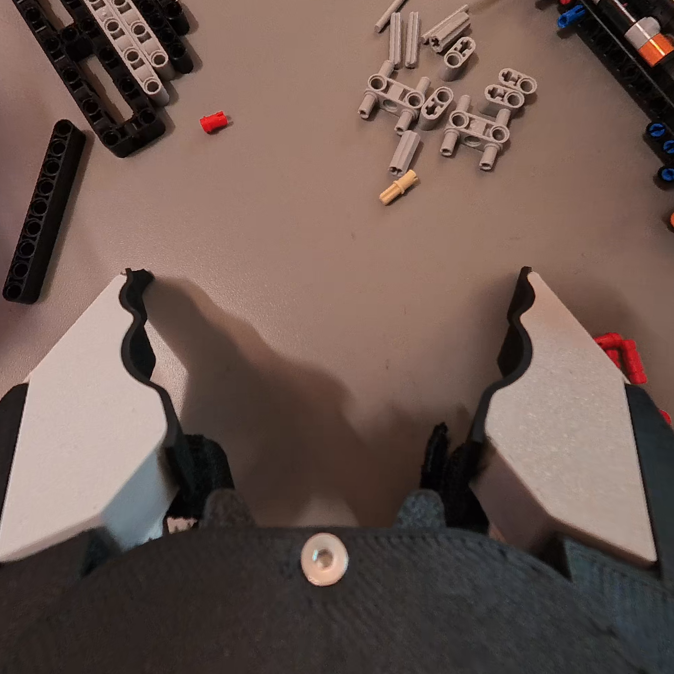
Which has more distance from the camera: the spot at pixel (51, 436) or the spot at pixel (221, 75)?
the spot at pixel (221, 75)
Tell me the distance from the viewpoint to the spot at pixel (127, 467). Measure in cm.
7 centimeters
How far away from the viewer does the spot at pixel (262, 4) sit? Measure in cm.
14 centimeters
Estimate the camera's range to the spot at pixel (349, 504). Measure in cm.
14 centimeters
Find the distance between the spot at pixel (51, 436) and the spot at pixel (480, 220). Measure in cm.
14 centimeters
